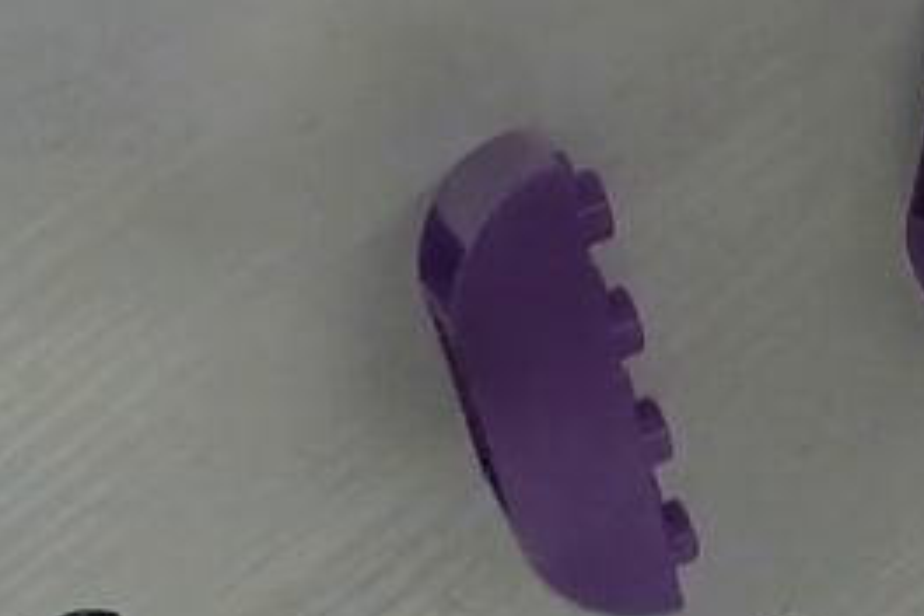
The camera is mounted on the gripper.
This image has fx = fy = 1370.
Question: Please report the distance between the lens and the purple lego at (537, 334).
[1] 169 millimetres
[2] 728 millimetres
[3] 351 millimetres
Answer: 1

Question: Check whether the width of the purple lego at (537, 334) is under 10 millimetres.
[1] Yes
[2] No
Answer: 2

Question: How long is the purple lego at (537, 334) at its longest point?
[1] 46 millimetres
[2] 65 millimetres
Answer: 2

